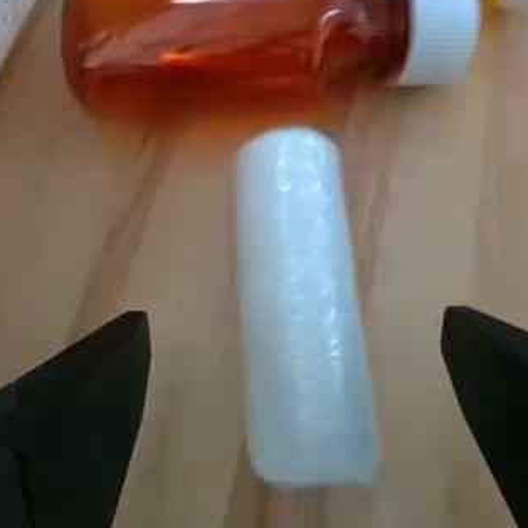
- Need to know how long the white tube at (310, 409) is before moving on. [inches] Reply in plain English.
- I'd guess 3.0 in.
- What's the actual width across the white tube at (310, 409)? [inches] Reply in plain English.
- Around 1.0 in, I'd say.
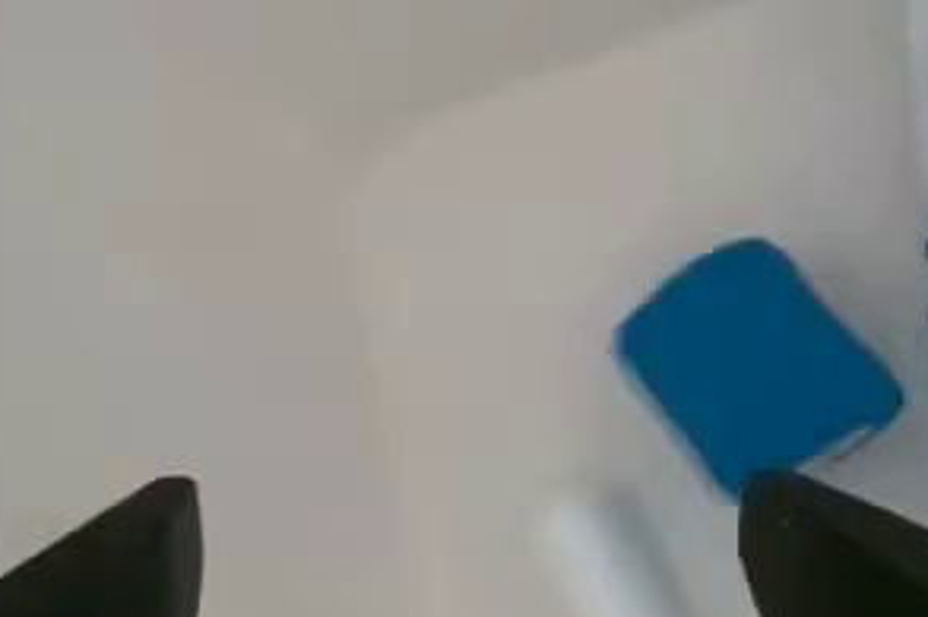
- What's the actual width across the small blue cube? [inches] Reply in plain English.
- Around 1.7 in, I'd say.
